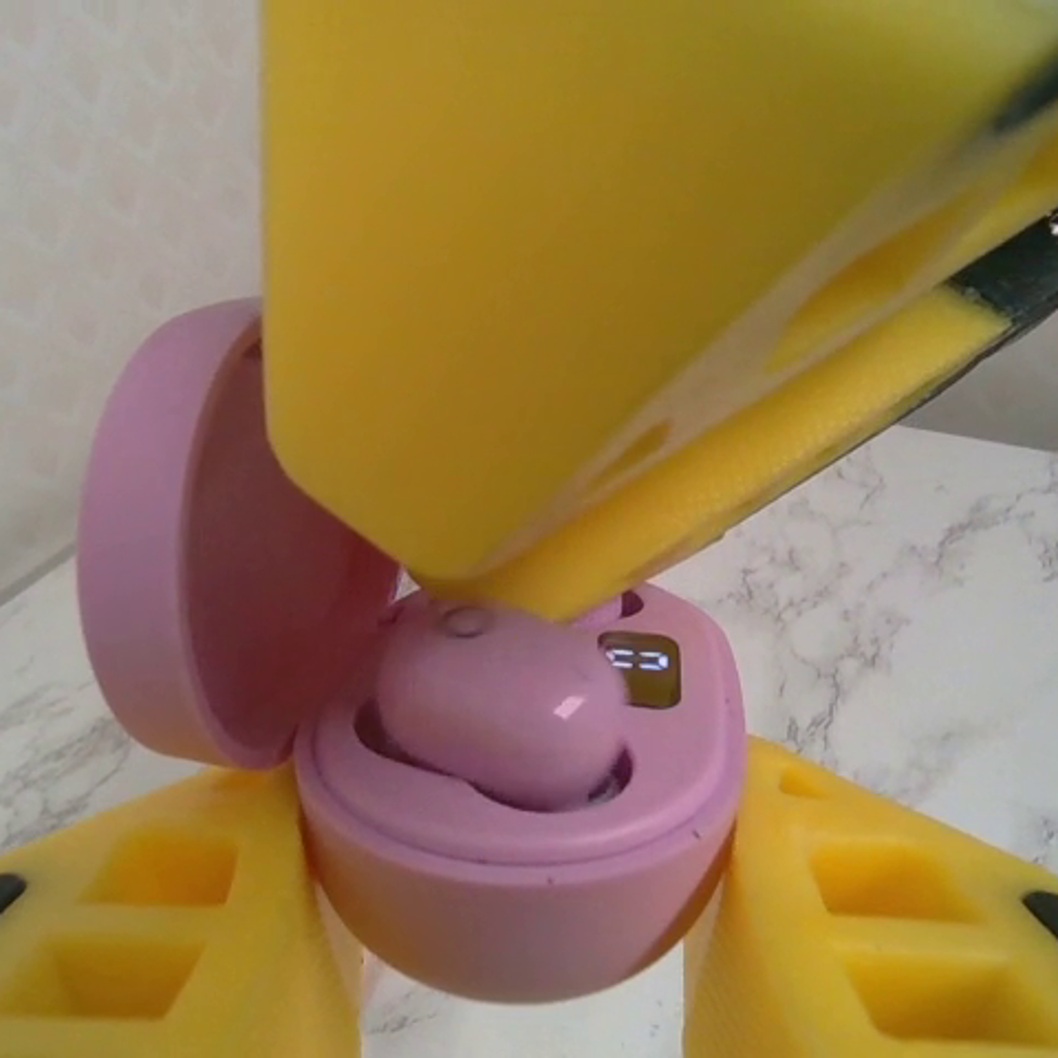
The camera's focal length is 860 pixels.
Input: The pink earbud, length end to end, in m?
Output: 0.020
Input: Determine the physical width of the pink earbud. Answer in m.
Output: 0.014
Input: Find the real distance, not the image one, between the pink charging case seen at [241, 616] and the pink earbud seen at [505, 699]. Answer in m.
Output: 0.029
